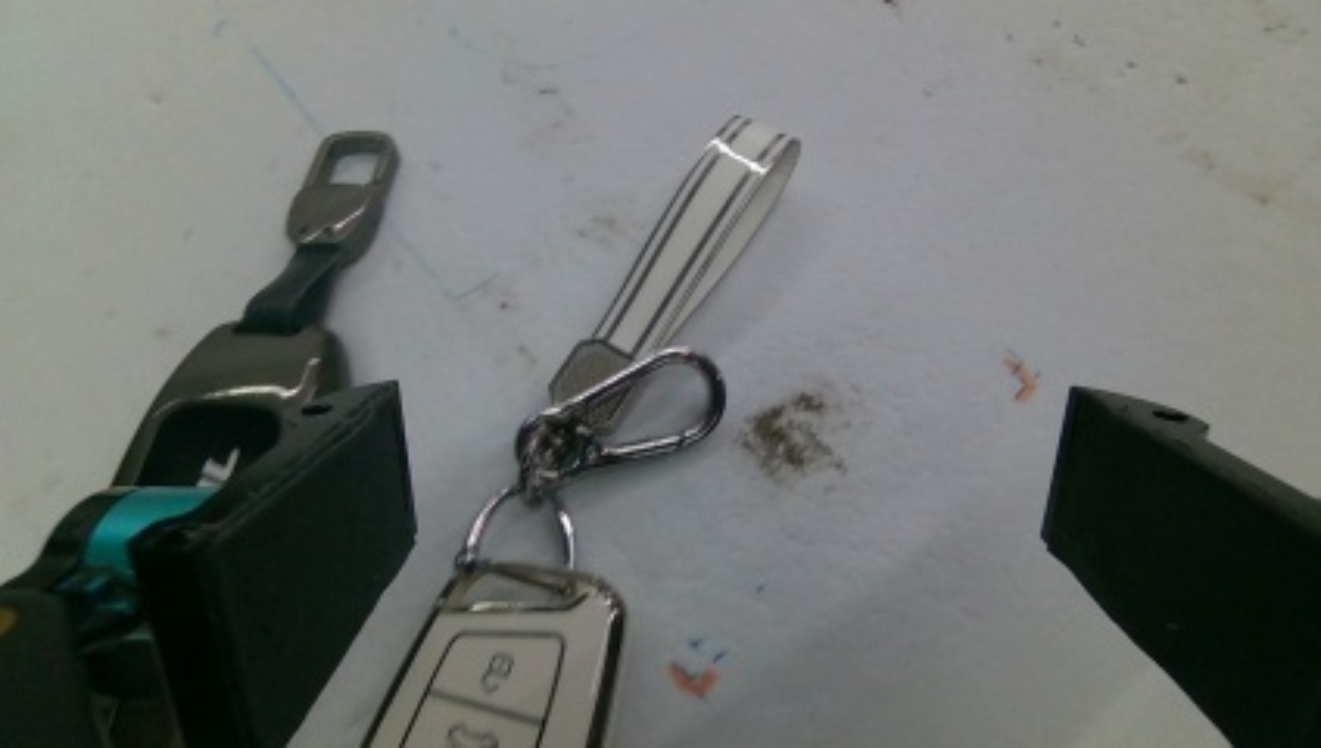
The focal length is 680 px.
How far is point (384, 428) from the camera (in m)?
0.089
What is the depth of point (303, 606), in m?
0.069
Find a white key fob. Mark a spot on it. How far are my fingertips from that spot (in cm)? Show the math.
Where the fingertips would meet: at (718, 419), depth ≈ 11.4 cm
White key fob: at (506, 677), depth ≈ 10.9 cm
Ahead = object depth − fingertip depth = 10.9 − 11.4 = -0.5 cm
Right of the fingertips ≈ -3.5 cm
Down from the fingertips ≈ 4.2 cm
Distance = √(ahead² + right² + down²) = √((-0.5)² + (-3.5)² + 4.2²) = 5.5 cm
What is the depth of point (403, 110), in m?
0.201
